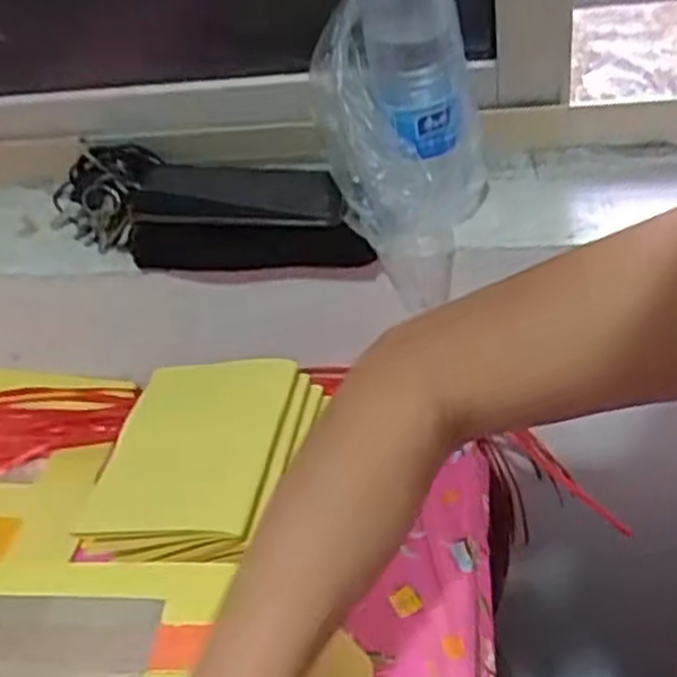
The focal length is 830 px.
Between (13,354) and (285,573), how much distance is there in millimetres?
564

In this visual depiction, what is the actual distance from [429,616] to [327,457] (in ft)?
0.902

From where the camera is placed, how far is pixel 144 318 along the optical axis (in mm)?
743

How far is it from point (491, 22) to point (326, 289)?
23.9cm

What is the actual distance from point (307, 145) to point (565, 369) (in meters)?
0.463

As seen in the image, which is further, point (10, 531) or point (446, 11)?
point (10, 531)

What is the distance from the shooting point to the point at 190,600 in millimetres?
443

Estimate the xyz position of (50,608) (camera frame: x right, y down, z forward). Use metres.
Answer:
(-0.154, 0.145, 0.454)

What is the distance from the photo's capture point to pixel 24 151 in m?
0.783

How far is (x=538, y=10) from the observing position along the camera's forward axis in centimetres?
63.0

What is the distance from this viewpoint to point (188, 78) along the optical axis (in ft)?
2.321

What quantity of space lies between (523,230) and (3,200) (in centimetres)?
48.7

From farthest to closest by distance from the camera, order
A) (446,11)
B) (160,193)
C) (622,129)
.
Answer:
1. (160,193)
2. (622,129)
3. (446,11)

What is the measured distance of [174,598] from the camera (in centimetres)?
44.2

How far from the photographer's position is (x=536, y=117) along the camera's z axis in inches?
26.39

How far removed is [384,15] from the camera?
58.4 centimetres

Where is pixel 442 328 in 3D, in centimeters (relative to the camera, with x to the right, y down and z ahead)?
(4.4, -0.4, 35.3)

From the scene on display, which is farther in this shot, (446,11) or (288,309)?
(288,309)

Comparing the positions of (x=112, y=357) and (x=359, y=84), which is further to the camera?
(x=112, y=357)

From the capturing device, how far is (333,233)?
65.0cm

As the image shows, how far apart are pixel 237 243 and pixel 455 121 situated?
0.631ft

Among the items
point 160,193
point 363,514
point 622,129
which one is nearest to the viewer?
point 363,514

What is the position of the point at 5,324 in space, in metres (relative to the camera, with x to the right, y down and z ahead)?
(-0.293, -0.011, 0.768)
